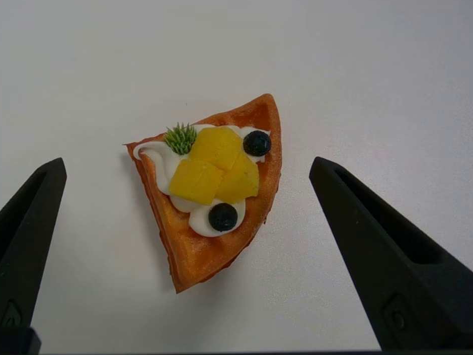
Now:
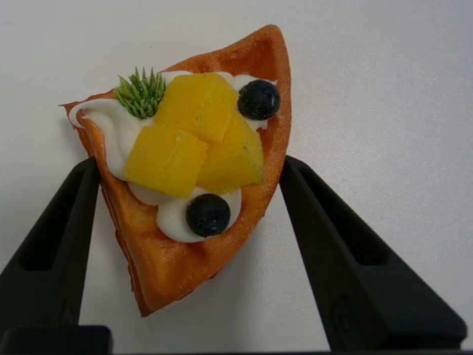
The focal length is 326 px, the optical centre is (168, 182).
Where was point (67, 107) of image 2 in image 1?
[129, 146]
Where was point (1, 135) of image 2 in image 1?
[78, 164]
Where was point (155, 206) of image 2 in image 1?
[187, 213]
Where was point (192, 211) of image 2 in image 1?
[212, 214]
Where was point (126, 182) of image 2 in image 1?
[168, 196]
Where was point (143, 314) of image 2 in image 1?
[177, 291]
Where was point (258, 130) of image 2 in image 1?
[257, 162]
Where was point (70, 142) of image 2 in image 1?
[127, 170]
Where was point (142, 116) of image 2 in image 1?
[181, 152]
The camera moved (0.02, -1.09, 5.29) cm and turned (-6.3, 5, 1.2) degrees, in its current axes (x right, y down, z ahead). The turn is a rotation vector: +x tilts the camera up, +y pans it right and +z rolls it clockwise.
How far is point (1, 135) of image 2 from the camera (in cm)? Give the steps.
In image 1: (78, 164)
Lens distortion: small
Without the rotation = (78, 164) rotated by (6.3, -5, -1.2) degrees = (44, 129)
Disparity in x = 44 - 1 = 43 px
Pixels from centre = 44 - 168 = -124 px
Depth = (focal length * move right - pixels from centre * move ahead) / disparity = (326 * 0.02 - (-124) * 5.29) / 43 = (6.52 - (-655.96)) / 43 = 662.48 / 43 = 15.4 cm
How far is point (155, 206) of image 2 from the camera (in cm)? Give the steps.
In image 1: (187, 213)
Lens distortion: small
Without the rotation = (187, 213) rotated by (6.3, -5, -1.2) degrees = (159, 177)
Disparity in y = 177 - 206 = -29 px
Pixels from centre = 177 - 182 = -5 px
Depth = (focal length * move down - pixels from centre * move ahead) / disparity = (326 * (-1.09) - (-5) * 5.29) / (-29) = (-355.34 - (-26.45)) / (-29) = -328.89 / (-29) = 11.3 cm
